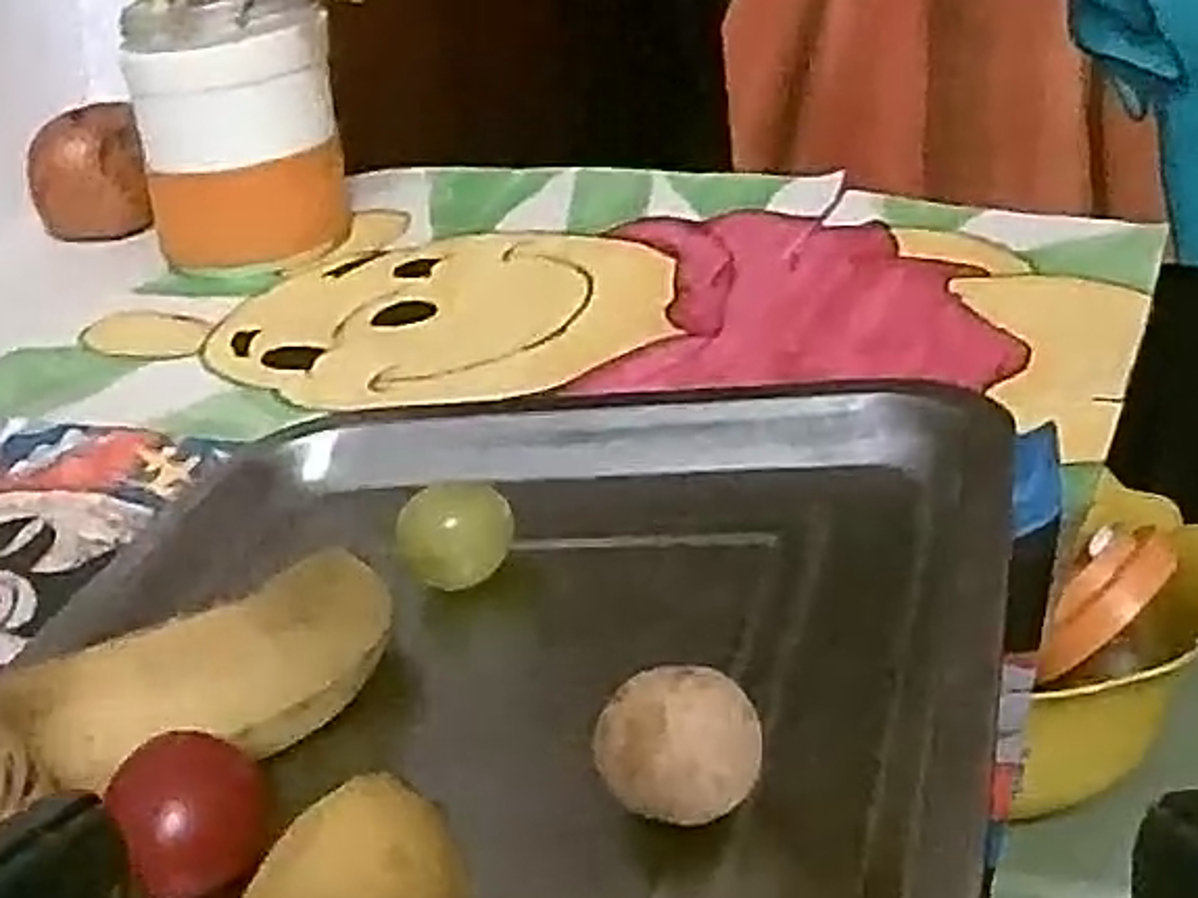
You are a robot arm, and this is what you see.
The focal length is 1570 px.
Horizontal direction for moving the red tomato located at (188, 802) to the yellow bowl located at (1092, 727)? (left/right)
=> right
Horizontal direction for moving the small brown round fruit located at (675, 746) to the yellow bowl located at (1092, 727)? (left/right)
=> right
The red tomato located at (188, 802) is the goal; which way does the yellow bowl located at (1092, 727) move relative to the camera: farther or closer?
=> closer
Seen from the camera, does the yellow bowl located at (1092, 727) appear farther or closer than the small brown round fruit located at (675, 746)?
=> farther
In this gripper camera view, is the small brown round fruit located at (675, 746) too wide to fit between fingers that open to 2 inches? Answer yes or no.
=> no
